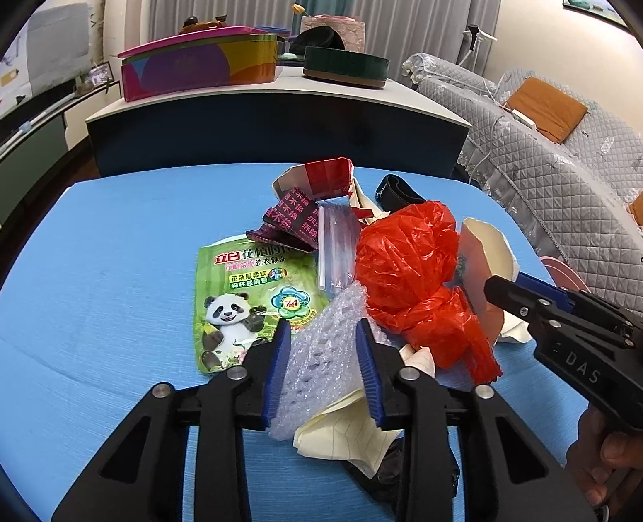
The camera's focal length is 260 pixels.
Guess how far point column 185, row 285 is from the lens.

approximately 18.1 cm

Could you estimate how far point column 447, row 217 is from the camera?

approximately 15.0 cm

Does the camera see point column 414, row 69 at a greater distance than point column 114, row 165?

yep

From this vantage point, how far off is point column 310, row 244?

approximately 19.5 cm

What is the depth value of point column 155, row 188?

approximately 26.0 cm

